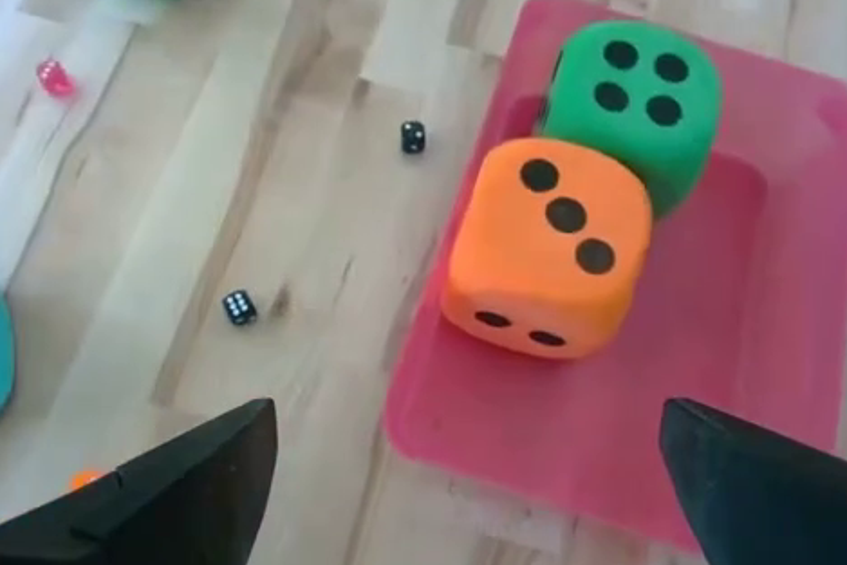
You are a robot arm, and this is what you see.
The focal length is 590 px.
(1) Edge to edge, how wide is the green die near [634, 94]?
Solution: Probably around 9 centimeters.
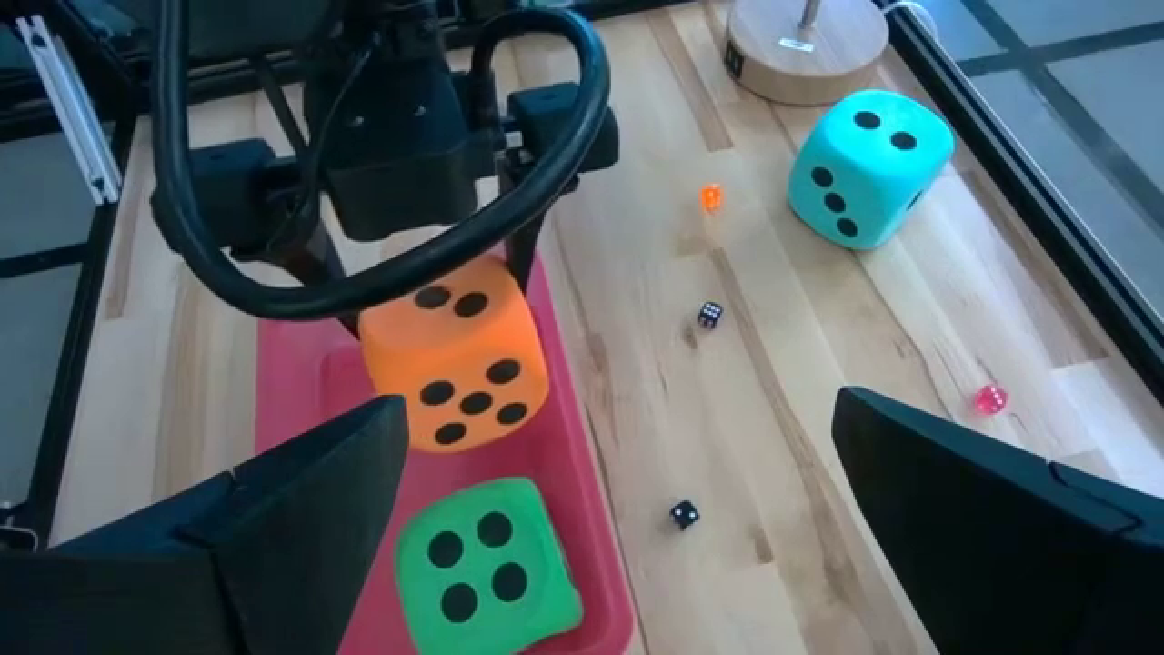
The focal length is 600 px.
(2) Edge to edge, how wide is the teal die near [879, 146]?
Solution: Probably around 8 centimeters.
